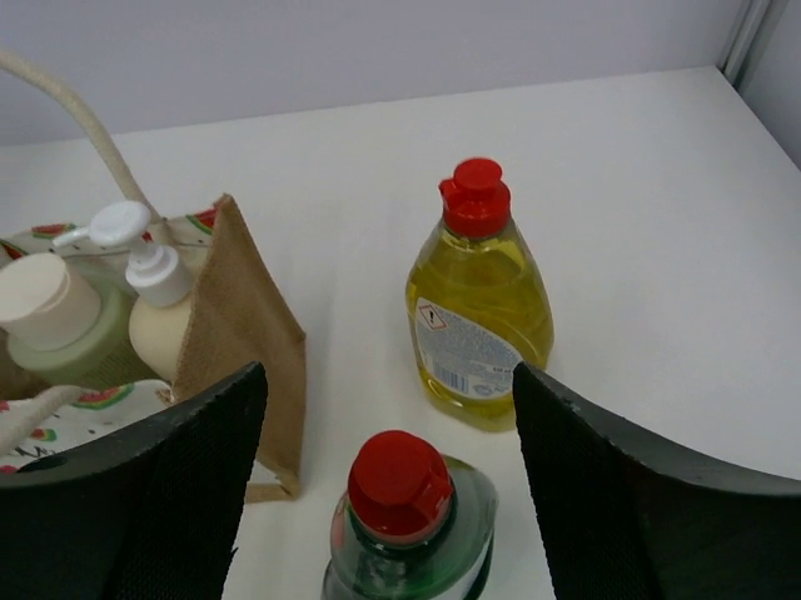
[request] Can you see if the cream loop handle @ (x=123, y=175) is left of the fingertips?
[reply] yep
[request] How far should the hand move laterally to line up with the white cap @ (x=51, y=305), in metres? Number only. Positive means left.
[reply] 0.188
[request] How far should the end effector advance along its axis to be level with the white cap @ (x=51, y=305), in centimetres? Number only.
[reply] 9.2
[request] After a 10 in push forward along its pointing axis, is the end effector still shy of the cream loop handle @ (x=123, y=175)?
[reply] nope
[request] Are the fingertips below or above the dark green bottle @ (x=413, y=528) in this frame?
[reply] above
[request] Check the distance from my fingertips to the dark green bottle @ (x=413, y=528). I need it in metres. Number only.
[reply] 0.045
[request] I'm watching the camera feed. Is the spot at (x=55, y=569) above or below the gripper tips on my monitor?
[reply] below
